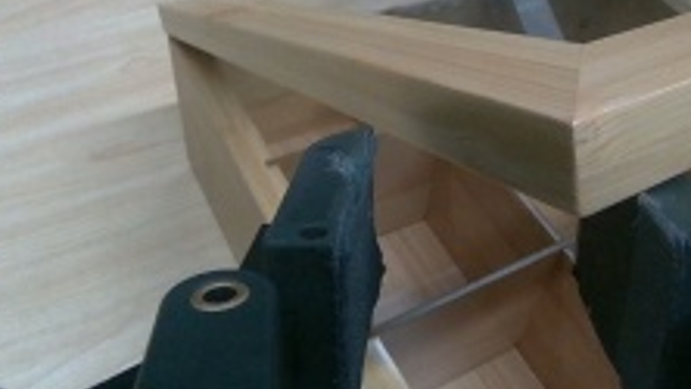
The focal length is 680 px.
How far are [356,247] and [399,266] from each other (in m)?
0.200

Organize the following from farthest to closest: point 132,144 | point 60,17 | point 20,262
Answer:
1. point 60,17
2. point 132,144
3. point 20,262

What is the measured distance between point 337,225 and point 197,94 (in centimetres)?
18.8

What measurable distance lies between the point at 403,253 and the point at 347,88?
16.0cm

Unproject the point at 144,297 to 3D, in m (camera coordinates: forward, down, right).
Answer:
(0.278, 0.040, -0.078)

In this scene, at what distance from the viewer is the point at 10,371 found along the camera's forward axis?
0.257m

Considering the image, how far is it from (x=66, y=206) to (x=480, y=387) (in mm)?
190

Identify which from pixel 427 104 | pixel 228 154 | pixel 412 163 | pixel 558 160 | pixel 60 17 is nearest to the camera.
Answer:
pixel 558 160

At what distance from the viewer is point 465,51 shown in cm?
10.8

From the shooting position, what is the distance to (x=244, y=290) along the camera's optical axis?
2.90 inches

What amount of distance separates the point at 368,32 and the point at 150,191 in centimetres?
19.1

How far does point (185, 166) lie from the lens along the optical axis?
32.2cm

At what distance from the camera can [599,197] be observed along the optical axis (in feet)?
0.262

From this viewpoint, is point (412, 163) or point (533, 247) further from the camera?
point (412, 163)

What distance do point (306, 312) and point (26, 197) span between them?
0.868 ft

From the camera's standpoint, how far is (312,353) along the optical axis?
3.18 inches

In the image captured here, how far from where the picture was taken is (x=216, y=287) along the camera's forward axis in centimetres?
7.5

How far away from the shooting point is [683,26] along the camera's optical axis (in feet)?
0.326

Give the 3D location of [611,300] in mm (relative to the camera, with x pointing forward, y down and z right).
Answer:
(90, 14, 37)

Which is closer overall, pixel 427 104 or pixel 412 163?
pixel 427 104

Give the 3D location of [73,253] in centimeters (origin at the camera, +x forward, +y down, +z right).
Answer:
(29.0, 2.4, -11.0)

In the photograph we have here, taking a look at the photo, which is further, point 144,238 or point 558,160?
point 144,238

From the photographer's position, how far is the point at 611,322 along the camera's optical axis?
0.089 metres
